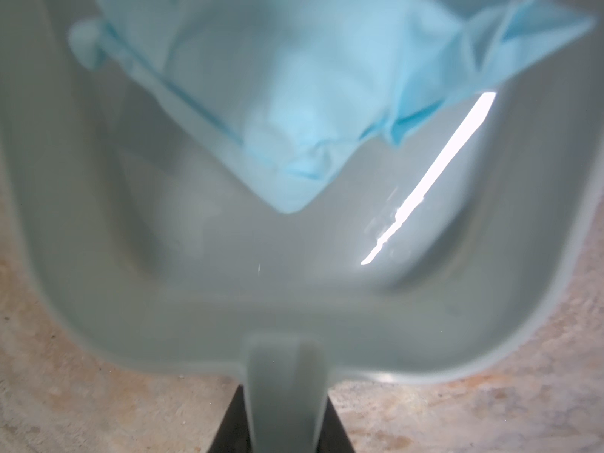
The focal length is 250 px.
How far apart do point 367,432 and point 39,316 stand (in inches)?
5.51

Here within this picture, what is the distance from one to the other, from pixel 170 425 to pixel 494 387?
0.446 feet

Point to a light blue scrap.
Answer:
(279, 98)

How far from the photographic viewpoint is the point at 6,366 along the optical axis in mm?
91

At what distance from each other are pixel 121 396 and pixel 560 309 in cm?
16.9

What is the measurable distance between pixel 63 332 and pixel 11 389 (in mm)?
48

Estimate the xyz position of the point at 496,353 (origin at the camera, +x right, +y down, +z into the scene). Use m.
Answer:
(0.071, 0.044, 0.098)

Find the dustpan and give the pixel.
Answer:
(200, 298)

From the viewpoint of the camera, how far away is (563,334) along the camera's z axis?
9.5 centimetres

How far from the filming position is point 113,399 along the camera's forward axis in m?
0.099

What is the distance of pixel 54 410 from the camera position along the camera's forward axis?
0.329 ft

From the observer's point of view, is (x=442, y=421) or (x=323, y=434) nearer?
(x=323, y=434)

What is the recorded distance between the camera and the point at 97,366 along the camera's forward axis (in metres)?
0.092

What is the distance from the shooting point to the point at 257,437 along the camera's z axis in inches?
2.48

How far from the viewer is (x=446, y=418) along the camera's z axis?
0.355 feet

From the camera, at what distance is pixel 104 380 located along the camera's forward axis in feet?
0.312

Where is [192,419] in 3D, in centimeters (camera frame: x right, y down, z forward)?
(-4.9, 8.0, 10.4)

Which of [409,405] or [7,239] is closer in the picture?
[7,239]
